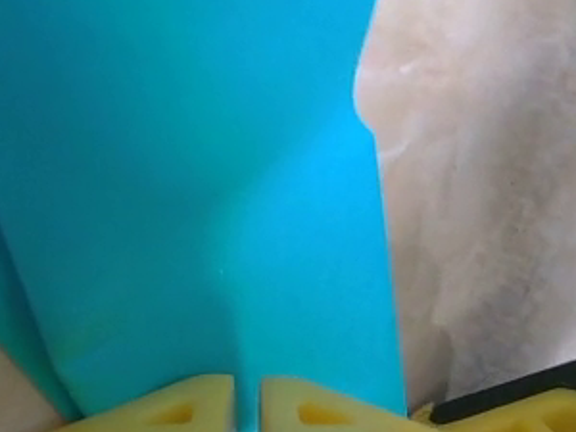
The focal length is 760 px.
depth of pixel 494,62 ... 5.4 inches
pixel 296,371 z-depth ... 4.1 inches
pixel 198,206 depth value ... 3.2 inches
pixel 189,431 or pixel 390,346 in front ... pixel 189,431
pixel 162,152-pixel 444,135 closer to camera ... pixel 162,152
